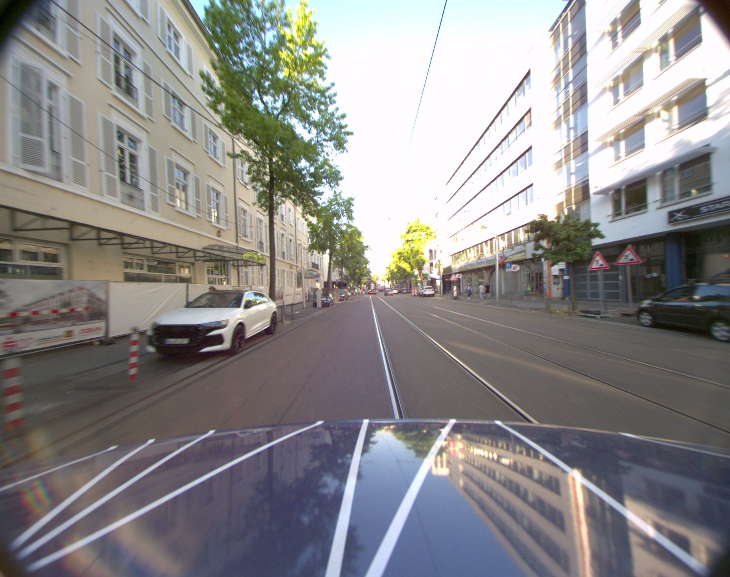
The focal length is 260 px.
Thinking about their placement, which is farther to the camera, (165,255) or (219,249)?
(219,249)

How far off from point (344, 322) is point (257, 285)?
1119 centimetres

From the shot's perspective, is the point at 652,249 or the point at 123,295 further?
the point at 652,249

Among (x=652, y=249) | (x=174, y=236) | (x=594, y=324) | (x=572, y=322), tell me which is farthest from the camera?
(x=652, y=249)

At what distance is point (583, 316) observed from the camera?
11428 millimetres

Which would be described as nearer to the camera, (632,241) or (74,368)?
(74,368)

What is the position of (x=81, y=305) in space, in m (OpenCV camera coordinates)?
(-8.26, 0.40, 7.42)

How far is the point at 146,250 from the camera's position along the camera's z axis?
939 cm

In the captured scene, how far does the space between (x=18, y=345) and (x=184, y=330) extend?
4127 millimetres

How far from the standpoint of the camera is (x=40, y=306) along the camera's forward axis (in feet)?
21.3

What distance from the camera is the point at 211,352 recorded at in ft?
19.9

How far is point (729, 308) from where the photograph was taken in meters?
6.08

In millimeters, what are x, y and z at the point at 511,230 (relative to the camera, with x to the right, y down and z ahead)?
(13814, -5770, 24463)

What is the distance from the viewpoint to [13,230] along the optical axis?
661 cm

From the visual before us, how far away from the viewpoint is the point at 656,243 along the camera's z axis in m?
13.5

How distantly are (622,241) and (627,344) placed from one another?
1096 centimetres

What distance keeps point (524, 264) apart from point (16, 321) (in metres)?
28.8

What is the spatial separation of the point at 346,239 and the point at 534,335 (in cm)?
2274

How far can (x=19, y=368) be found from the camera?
613cm

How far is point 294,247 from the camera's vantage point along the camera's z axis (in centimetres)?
3155

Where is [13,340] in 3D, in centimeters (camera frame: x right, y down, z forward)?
(-827, 115, 601)

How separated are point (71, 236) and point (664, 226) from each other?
23.4 metres

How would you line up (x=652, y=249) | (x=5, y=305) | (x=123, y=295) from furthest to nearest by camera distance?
1. (x=652, y=249)
2. (x=123, y=295)
3. (x=5, y=305)
